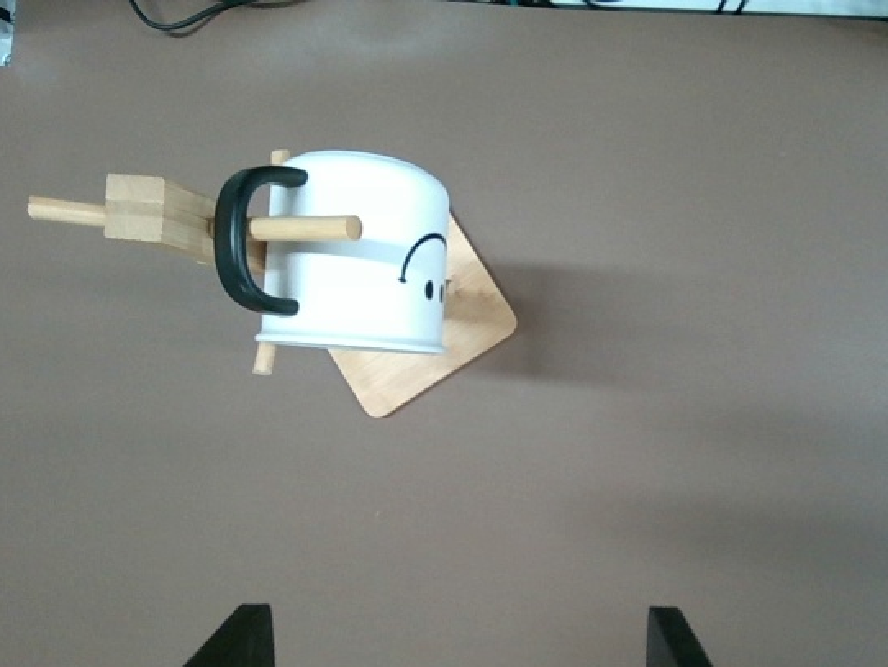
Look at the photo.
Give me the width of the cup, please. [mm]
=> 105 mm.
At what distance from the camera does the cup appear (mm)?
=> 284 mm.
